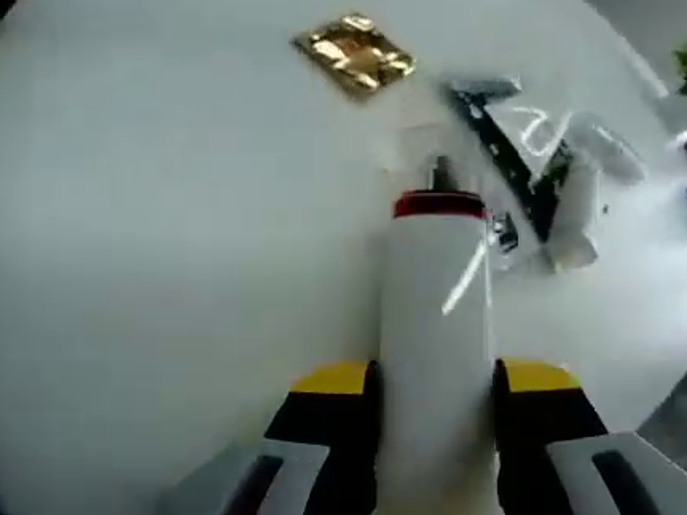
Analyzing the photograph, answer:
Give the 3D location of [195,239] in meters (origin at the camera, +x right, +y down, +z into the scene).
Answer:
(-0.061, -0.005, 0.128)

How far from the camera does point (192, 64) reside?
0.477ft

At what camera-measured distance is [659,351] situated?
0.21 m

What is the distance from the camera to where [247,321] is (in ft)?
0.42

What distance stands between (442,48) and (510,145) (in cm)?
9.9

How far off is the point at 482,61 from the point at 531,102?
6.6 centimetres

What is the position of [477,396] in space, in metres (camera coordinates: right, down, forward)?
(0.036, 0.041, 0.086)

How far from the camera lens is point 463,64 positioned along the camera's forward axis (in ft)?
0.73

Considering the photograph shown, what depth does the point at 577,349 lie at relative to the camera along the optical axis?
6.91 inches

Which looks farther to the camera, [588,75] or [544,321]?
[588,75]

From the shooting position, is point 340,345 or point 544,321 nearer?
point 340,345

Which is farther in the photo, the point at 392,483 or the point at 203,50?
the point at 203,50

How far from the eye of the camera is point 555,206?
199mm

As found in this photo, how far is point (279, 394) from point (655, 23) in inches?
117.36

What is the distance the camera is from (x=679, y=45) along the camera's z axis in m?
1.07

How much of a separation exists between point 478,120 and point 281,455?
0.21 m

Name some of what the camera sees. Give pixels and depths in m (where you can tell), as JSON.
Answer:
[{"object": "white table", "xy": [120, 224]}, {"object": "gold foil packet", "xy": [354, 55], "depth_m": 0.181}, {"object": "red neck band", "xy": [439, 204]}]

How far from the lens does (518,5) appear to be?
1.104ft
